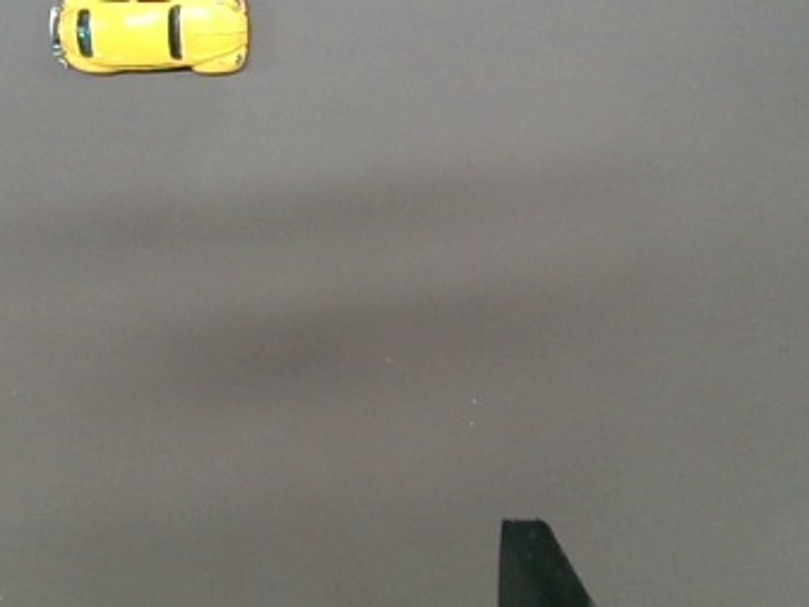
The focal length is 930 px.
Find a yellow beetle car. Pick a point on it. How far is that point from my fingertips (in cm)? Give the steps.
Where the fingertips would meet: at (229, 539), depth ~ 16.4 cm
Yellow beetle car: at (106, 32), depth ~ 50.3 cm
Ahead = object depth - fingertip depth = 50.3 - 16.4 = 33.9 cm
Right of the fingertips ~ -8.8 cm
Down from the fingertips ~ -14.6 cm
Distance = sqrt(ahead**2 + right**2 + down**2) = sqrt(33.9**2 + (-8.8)**2 + (-14.6)**2) = 37.9 cm
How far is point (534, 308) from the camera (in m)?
0.570
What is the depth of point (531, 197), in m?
0.554
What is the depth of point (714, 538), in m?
0.606
